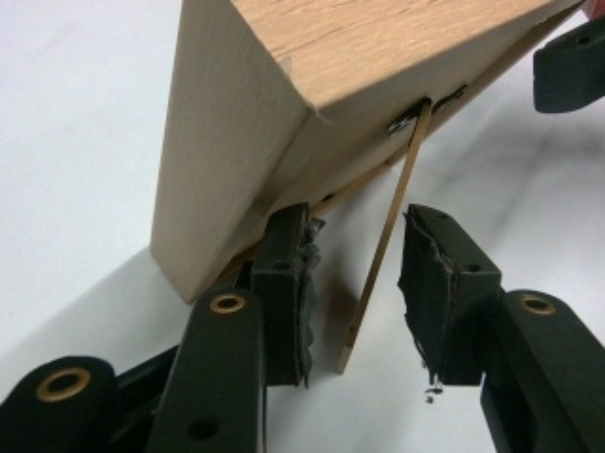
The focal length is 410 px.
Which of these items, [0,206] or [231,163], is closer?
[231,163]

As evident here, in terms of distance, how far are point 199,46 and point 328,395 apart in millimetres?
112

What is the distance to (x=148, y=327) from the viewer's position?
143mm

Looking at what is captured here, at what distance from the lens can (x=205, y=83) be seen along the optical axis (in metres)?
0.070

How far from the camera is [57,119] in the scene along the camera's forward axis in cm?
20.4

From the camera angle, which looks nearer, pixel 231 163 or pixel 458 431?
pixel 231 163

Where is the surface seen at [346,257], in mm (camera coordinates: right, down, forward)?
(19, 13, 170)

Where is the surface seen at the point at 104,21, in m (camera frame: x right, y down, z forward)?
(-0.126, -0.131, 0.266)

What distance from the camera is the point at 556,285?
6.77 inches

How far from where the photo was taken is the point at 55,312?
0.143 metres

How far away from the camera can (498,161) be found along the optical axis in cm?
22.1

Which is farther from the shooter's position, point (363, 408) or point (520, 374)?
point (363, 408)

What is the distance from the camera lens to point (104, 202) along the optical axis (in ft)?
0.573

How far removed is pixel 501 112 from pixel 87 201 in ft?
0.778

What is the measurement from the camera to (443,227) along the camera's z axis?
8.7 cm

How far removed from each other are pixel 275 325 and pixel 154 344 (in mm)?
79

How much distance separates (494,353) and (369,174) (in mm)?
133

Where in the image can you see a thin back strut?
[382,234]
